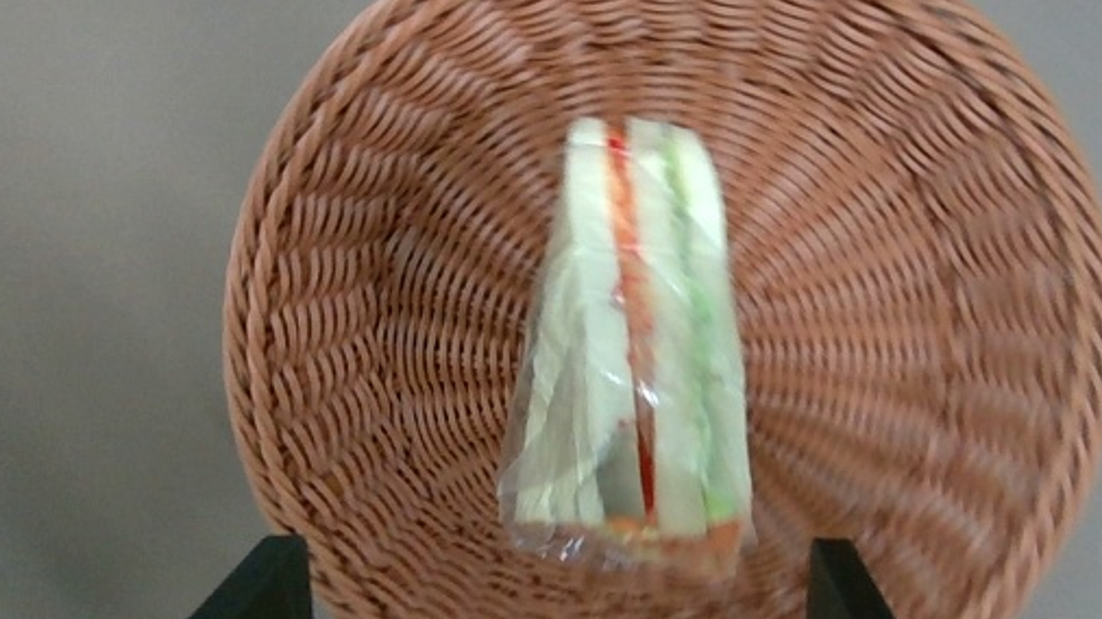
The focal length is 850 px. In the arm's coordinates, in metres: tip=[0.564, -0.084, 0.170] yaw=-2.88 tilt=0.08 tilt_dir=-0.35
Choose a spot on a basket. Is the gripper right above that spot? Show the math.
Basket: at (360, 138)
Spot straight below the gripper: (591, 467)
Offset right in the image ≈ -0.086 m
Offset up in the image ≈ 0.085 m
Image right, in the arm's axes = (cos(yaw), sin(yaw)) = (cos(-2.88), sin(-2.88)) = (-0.966, -0.259)
Image up, in the arm's axes = (-sin(yaw), cos(yaw)) = (0.259, -0.966)
Move = offset right × image right + offset up × image up = -0.086 × (-0.966, -0.259) + 0.085 × (0.259, -0.966) = (0.105, -0.060) m
New position = tip + move = (0.564, -0.084) + (0.105, -0.060) = (0.669, -0.144) m
Length of the move = √(0.105² + (-0.060)²) = 0.121 m
Lined up (within 0.02 m)? 0.121 ≥ 0.02, so no
